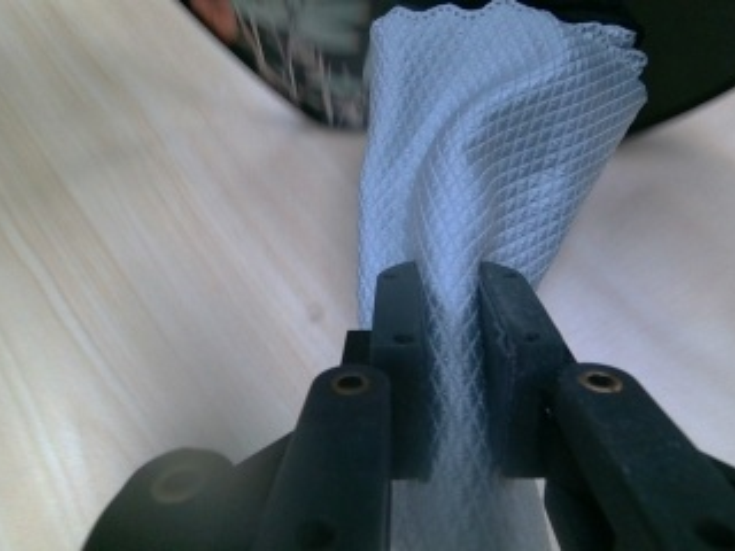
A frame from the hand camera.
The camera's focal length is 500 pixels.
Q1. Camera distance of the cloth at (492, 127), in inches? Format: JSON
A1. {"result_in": 3.6}

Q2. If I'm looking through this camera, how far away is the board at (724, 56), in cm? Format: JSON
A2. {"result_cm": 12.6}

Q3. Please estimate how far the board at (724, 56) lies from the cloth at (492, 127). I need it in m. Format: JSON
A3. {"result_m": 0.086}

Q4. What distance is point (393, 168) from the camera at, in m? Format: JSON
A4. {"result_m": 0.106}

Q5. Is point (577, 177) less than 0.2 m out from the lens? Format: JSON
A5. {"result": true}

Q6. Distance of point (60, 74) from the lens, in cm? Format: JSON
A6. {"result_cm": 21.5}

